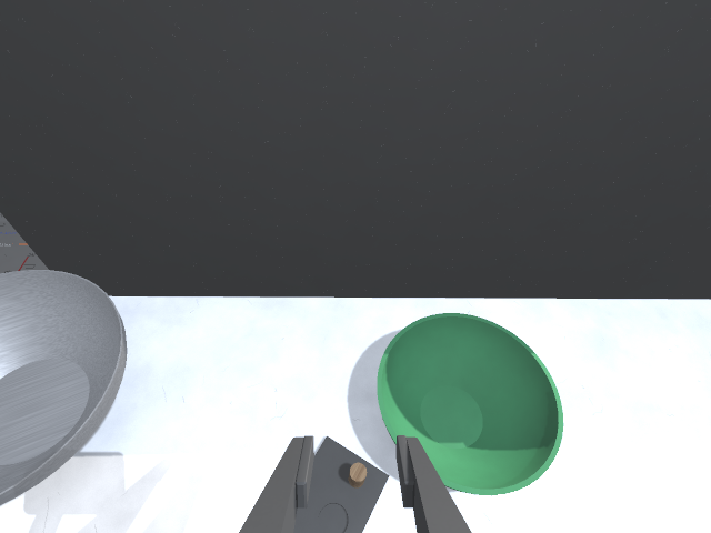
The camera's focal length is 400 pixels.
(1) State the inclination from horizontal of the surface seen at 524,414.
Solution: ~52°
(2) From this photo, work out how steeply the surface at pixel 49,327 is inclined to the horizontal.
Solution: ~41°
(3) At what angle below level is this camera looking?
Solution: ~50°
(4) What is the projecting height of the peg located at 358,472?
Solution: ~2.7 cm
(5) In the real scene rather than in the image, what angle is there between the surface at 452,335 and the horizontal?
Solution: ~58°
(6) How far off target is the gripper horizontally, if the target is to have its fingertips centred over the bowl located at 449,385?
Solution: ~16.6 cm
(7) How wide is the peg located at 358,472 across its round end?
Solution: ~1.5 cm
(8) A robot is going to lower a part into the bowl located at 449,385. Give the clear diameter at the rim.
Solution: ~16.2 cm
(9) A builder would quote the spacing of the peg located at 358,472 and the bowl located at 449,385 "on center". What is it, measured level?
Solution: ~11.8 cm
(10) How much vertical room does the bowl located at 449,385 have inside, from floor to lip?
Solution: ~6.6 cm
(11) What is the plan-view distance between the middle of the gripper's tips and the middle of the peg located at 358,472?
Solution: ~5.7 cm
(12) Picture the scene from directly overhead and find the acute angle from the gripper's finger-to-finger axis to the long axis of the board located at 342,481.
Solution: ~60°
